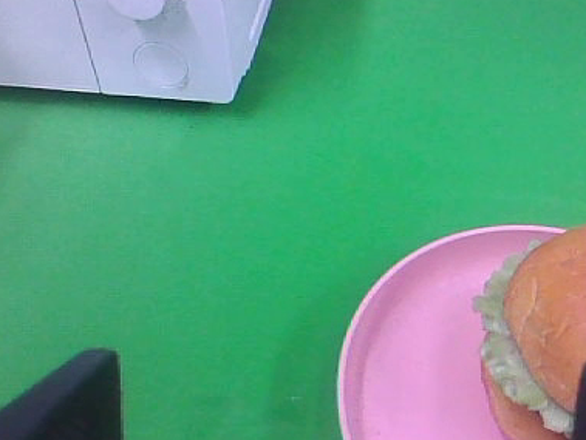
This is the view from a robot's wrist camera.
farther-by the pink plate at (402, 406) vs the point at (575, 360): 7.2 cm.
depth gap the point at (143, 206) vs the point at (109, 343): 6.6 cm.
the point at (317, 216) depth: 47.1 cm.
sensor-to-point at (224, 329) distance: 42.2 cm.
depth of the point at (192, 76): 50.8 cm.
